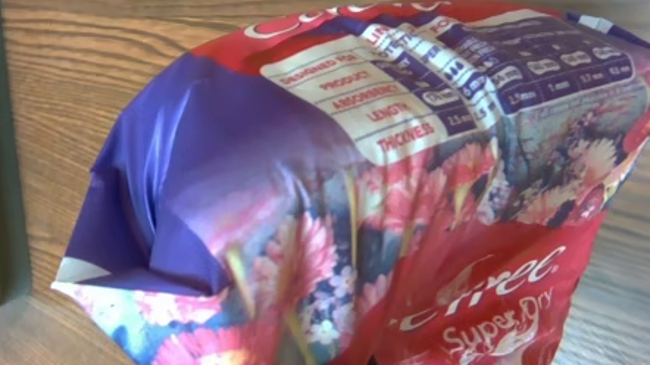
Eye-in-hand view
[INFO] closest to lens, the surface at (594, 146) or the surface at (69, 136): The surface at (594, 146).
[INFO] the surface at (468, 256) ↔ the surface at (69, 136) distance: 11.6 inches.
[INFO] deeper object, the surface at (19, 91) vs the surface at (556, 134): The surface at (19, 91).
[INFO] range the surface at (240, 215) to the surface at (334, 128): 0.8 inches.
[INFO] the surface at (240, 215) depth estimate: 2.3 inches.
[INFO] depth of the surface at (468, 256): 3.7 inches.
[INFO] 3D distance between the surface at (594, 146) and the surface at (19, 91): 14.0 inches.
